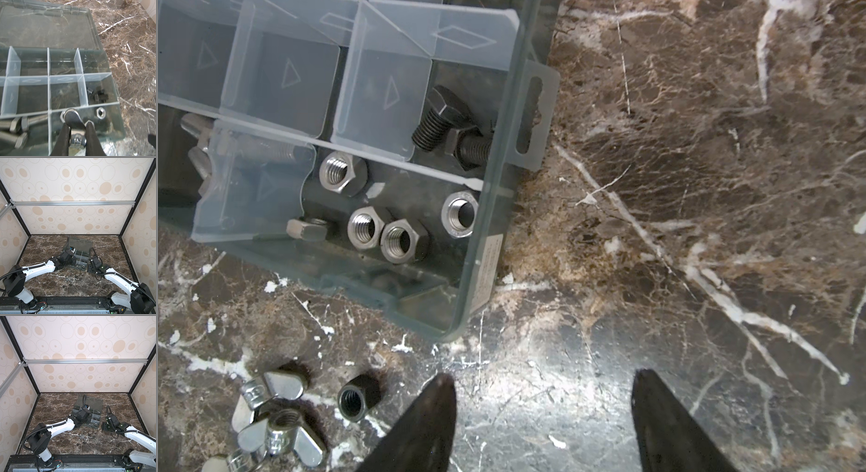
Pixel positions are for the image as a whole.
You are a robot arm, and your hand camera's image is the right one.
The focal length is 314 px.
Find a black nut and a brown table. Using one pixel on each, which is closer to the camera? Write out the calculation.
Black nut: pixel (358, 397), depth ~ 19.7 cm
Brown table: pixel (775, 177), depth ~ 15.1 cm
Compare the depths: 15.1 < 19.7
Answer: brown table
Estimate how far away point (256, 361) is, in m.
0.222
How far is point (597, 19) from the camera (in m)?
0.174
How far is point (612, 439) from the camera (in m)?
0.164
